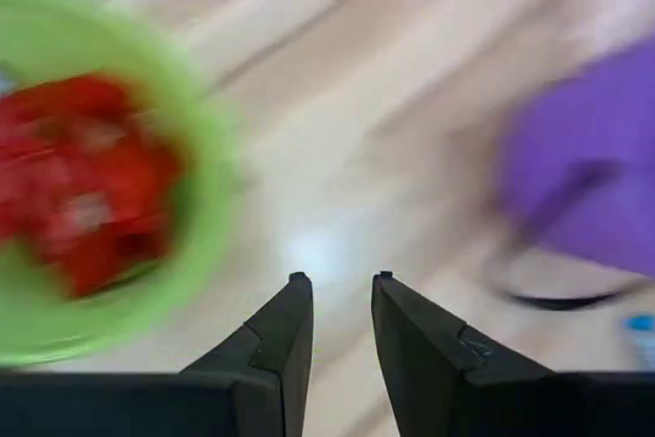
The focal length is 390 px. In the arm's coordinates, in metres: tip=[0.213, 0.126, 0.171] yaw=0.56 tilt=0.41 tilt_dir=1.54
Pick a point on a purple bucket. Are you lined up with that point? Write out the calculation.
Purple bucket: at (610, 119)
Spot straight below the gripper: (264, 245)
Gap right in the picture ≈ 0.187 m
Gap up in the picture ≈ 0.076 m
Picture right, in the arm's axes = (cos(yaw), sin(yaw)) = (cos(0.56), sin(0.56)) = (0.847, 0.531)
Picture up, in the arm's axes = (-sin(yaw), cos(yaw)) = (-0.531, 0.847)
Move = gap right × picture right + gap up × picture up = 0.187 × (0.847, 0.531) + 0.076 × (-0.531, 0.847) = (0.118, 0.164) m
Target = tip + move = (0.213, 0.126) + (0.118, 0.164) = (0.331, 0.290) m
Length of the move = √(0.118² + 0.164²) = 0.202 m
Lined up (within 0.02 m)? 0.202 ≥ 0.02, so no
